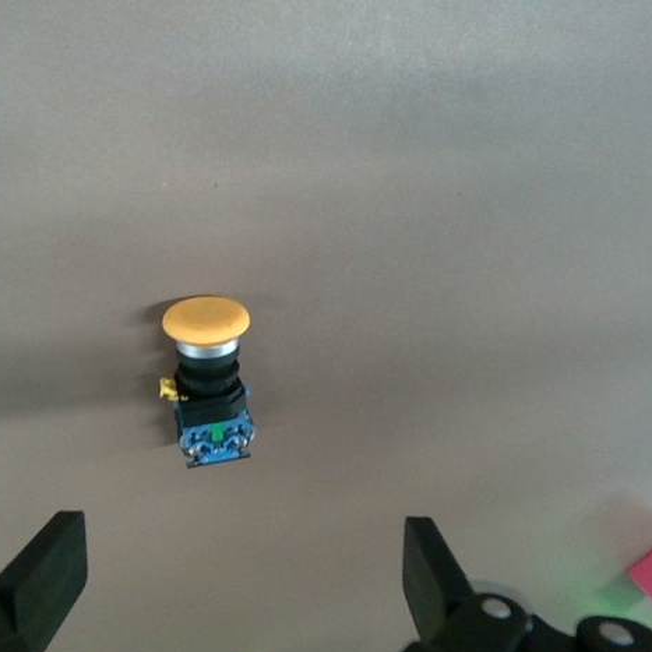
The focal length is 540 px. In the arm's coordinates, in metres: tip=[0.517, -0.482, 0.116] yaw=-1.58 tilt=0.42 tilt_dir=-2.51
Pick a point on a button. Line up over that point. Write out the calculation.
Button: at (207, 379)
Where the gripper would land: (202, 397)
Gap right in the picture ≈ 0.002 m
Gap up in the picture ≈ 0.010 m
Picture right, in the arm's axes = (cos(yaw), sin(yaw)) = (cos(-1.58), sin(-1.58)) = (-0.009, -1.000)
Picture up, in the arm's axes = (-sin(yaw), cos(yaw)) = (1.000, -0.009)
Move = gap right × picture right + gap up × picture up = 0.002 × (-0.009, -1.000) + 0.010 × (1.000, -0.009) = (0.010, -0.002) m
New position = tip + move = (0.517, -0.482) + (0.010, -0.002) = (0.527, -0.484) m
Distance to move = √(0.010² + (-0.002)²) = 0.010 m
Lined up already (within 0.02 m)? 0.010 < 0.02, so yes
